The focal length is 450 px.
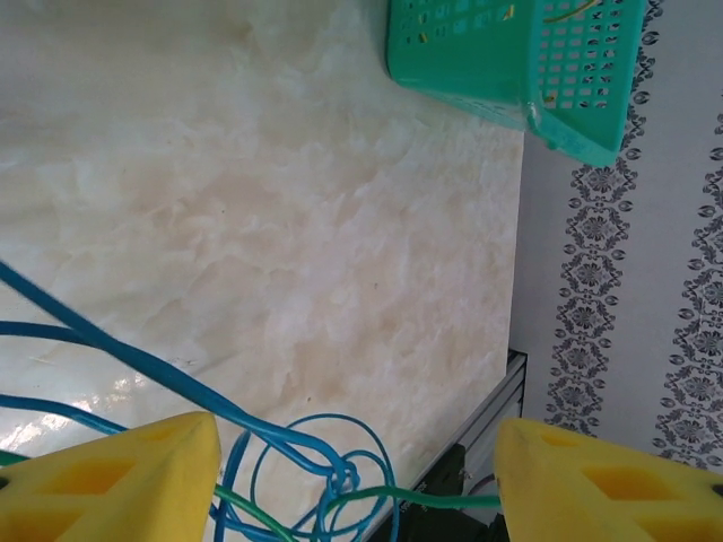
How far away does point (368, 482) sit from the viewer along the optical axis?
35.2cm

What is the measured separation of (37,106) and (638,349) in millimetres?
627

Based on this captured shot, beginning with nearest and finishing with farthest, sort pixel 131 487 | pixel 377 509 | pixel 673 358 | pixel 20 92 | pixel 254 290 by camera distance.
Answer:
1. pixel 131 487
2. pixel 20 92
3. pixel 254 290
4. pixel 377 509
5. pixel 673 358

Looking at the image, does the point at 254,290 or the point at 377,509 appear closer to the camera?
the point at 254,290

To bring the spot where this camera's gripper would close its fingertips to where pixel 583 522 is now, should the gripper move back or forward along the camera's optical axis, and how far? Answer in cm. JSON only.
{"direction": "back", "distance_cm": 3.4}

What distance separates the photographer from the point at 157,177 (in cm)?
18.0

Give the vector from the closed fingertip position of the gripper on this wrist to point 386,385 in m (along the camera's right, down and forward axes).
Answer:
(0.025, 0.053, 0.255)

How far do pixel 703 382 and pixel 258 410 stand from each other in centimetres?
53.5

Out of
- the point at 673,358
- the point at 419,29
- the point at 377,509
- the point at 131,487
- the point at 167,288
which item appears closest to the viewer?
the point at 131,487

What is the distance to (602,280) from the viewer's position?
0.553m

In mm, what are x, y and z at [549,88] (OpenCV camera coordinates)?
(180, -171, 405)

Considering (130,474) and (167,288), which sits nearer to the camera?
(130,474)

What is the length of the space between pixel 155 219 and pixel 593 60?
0.392m

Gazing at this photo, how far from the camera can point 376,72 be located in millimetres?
277

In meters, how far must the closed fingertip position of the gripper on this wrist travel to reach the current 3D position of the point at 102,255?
0.129

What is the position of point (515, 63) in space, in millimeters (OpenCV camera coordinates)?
(74, -97, 202)

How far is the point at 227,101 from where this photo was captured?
199 millimetres

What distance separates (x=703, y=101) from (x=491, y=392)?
0.388 metres

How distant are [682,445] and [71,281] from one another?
0.669 metres

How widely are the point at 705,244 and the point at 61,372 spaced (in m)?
0.589

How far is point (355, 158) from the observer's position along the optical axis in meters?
0.274

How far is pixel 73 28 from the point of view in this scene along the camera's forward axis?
14.9cm

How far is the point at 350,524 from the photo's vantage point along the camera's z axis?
0.339 m

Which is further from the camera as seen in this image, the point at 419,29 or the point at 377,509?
the point at 377,509

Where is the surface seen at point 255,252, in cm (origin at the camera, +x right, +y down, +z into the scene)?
(-5.0, -1.1, 22.6)

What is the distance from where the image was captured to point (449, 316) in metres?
0.418

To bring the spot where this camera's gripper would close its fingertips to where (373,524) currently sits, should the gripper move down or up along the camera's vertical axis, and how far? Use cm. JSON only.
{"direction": "down", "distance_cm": 17.6}
